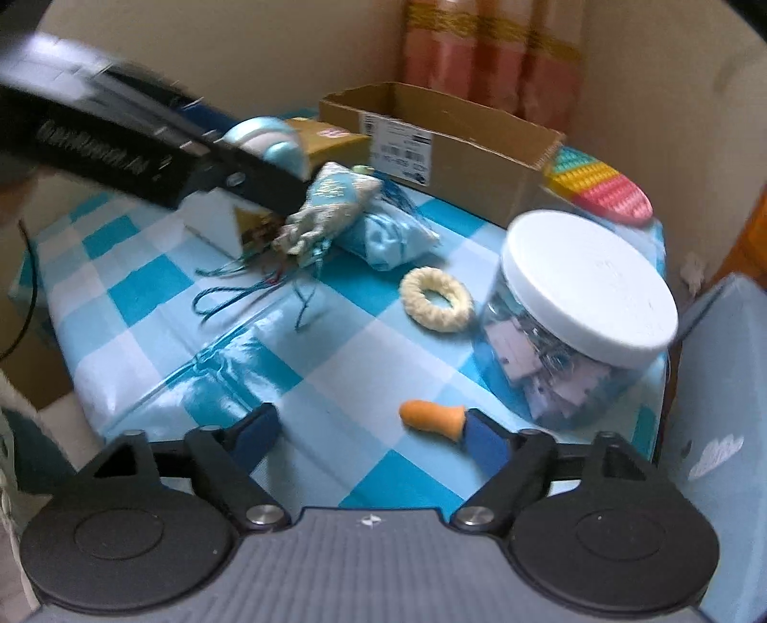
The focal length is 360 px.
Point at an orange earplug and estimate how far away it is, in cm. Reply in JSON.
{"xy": [432, 418], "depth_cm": 15.2}
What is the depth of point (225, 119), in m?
0.14
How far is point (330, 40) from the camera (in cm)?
44.0
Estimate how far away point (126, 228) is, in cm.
26.0
